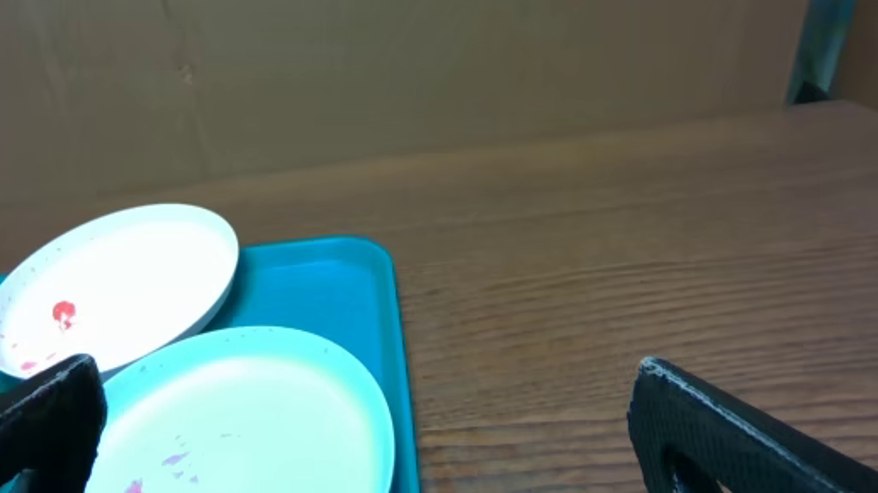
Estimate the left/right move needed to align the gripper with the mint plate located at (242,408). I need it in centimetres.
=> 7.2 left
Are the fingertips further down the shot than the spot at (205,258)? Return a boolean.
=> True
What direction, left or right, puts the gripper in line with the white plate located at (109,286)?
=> left
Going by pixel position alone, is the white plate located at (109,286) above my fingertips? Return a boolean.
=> True
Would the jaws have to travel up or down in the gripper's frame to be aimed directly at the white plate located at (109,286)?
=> down
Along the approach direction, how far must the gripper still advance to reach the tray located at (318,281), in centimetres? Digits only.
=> 28.6
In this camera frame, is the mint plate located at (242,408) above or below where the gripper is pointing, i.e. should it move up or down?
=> down
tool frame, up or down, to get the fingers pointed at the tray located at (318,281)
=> down
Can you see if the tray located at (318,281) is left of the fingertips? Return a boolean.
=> True
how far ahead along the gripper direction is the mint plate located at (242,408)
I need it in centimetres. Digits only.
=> 16.5
